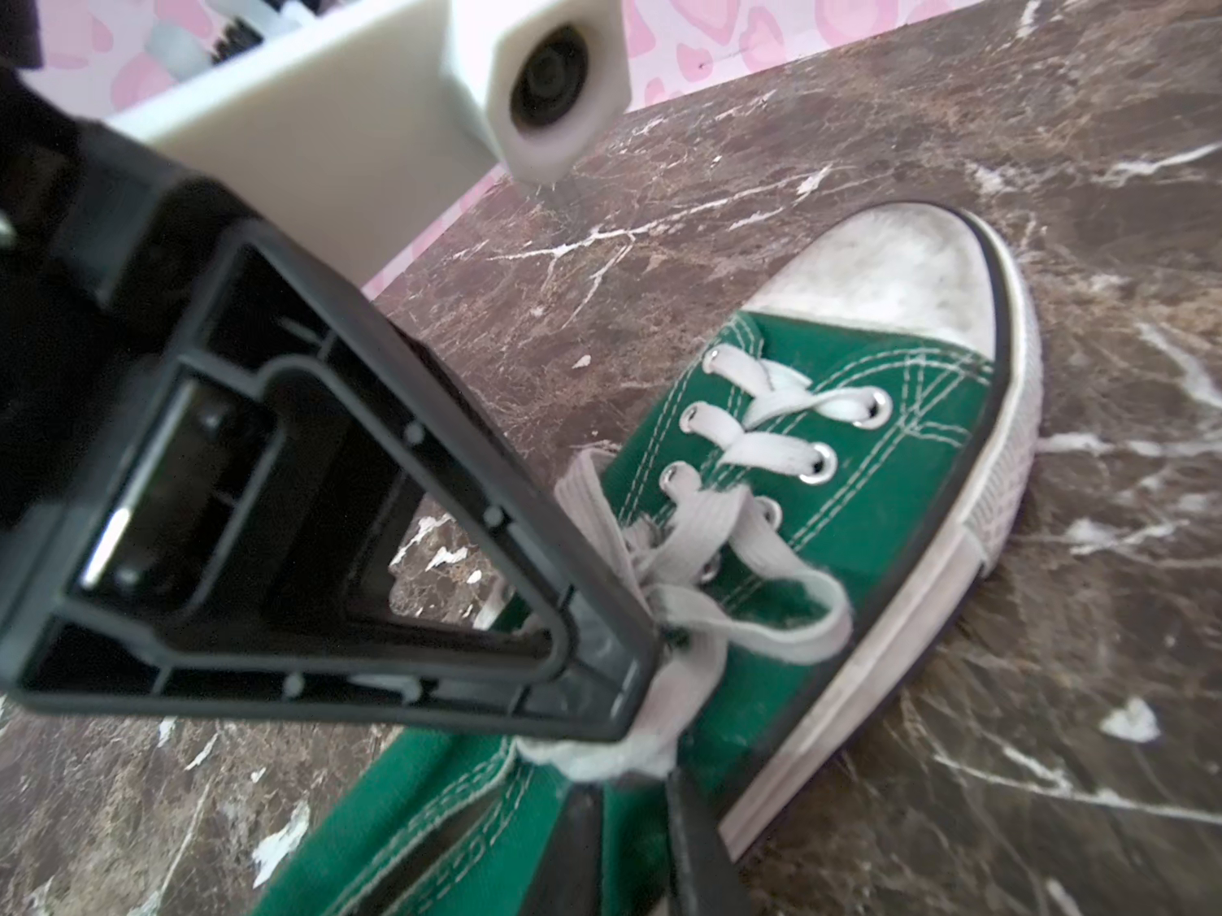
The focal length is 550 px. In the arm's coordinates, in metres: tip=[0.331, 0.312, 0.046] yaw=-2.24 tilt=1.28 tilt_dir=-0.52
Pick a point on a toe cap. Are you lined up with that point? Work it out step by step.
Toe cap: pixel (893, 262)
Where the gripper would land if lowered straight down: (625, 802)
Offset right in the picture ≈ 0.081 m
Offset up in the picture ≈ 0.109 m
Picture right, in the arm's axes = (cos(yaw), sin(yaw)) = (cos(-2.24), sin(-2.24)) = (-0.620, -0.784)
Picture up, in the arm's axes = (-sin(yaw), cos(yaw)) = (0.784, -0.620)
Move = offset right · picture right + offset up · picture up = 0.081 · (-0.620, -0.784) + 0.109 · (0.784, -0.620) = (0.035, -0.131) m
New position = tip + move = (0.331, 0.312) + (0.035, -0.131) = (0.366, 0.181) m
Length of the move = √(0.035² + (-0.131)²) = 0.136 m
Lined up (within 0.02 m)? 0.136 ≥ 0.02, so no
